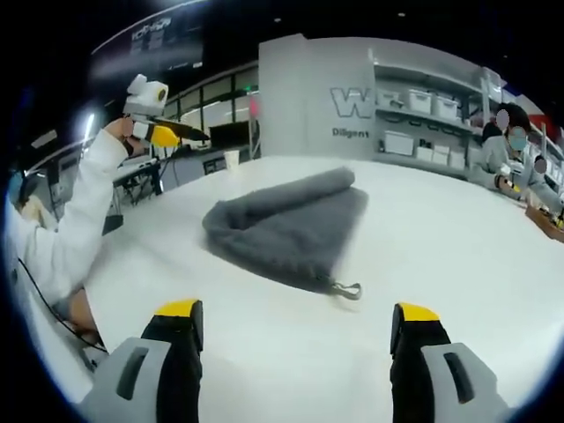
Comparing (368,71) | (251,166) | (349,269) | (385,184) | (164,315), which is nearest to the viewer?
(164,315)

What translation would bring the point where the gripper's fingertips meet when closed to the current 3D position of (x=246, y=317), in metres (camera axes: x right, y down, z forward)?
(-0.056, 0.040, 0.030)

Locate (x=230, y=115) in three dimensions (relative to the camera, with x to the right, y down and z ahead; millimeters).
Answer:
(-1329, -2233, 3364)

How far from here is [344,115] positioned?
2.289m

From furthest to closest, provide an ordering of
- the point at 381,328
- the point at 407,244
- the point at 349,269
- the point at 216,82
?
the point at 216,82 > the point at 407,244 > the point at 349,269 > the point at 381,328

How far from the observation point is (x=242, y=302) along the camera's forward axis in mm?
175

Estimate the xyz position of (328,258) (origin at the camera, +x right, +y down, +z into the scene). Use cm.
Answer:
(4.0, 4.4, 20.4)

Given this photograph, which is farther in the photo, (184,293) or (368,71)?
(368,71)

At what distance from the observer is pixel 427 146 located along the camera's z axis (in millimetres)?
1995

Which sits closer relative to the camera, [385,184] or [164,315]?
[164,315]

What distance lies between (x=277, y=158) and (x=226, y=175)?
1.487 ft

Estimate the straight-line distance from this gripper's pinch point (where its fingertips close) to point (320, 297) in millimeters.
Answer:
63

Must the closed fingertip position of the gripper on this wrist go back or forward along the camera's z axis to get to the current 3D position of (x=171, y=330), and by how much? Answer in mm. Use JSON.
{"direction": "back", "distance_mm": 62}

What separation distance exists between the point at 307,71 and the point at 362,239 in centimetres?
281.8

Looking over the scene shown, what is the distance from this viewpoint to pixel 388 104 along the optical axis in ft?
5.347

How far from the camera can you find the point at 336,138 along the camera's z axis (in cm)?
248.0

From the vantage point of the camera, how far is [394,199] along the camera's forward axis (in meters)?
0.437

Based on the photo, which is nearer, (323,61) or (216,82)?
(323,61)

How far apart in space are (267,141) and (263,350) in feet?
9.362

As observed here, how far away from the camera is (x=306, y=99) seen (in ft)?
7.420

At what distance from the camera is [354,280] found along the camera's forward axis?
0.658 feet

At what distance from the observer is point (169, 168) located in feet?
7.064

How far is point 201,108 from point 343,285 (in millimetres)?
4877

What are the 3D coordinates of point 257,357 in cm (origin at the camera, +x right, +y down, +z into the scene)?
(-2.9, 11.4, 12.1)

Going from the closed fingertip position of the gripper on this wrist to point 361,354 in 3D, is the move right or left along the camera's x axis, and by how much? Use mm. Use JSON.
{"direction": "right", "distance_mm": 47}

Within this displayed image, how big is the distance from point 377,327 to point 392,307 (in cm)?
3.1

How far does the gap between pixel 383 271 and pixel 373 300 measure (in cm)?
5.1
